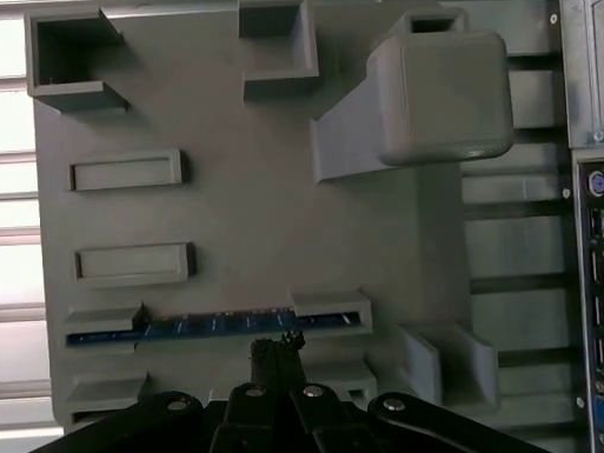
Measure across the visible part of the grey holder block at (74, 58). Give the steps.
True size ≈ 4.7 cm
Opposite edges: (72, 8), (78, 110)
Size in pixels = √((78 − 72)² + (110 − 8)²) = 102 px
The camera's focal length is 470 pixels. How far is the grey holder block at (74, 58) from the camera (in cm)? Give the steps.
Depth = focal length × true size / size in pixels = 470 × 4.7 / 102 = 21.7 cm
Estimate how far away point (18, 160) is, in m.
0.244
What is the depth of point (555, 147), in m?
0.250
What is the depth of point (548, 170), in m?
0.250
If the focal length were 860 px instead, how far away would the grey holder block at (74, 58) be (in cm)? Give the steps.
Depth = focal length × true size / size in pixels = 860 × 4.7 / 102 = 39.6 cm
